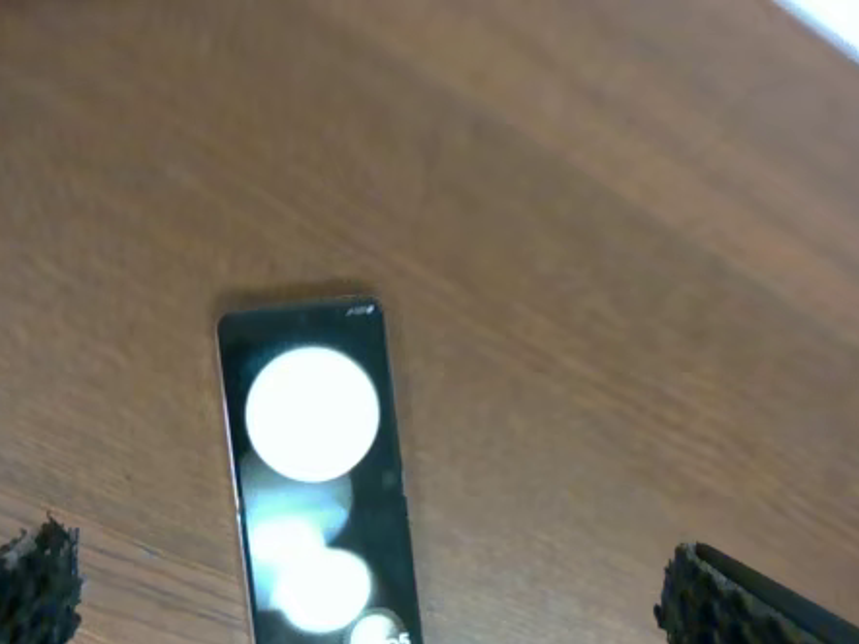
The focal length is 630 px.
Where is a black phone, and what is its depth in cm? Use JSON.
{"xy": [301, 352], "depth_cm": 26.8}
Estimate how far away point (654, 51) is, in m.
0.322
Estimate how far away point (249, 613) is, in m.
0.265
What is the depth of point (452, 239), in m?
0.293
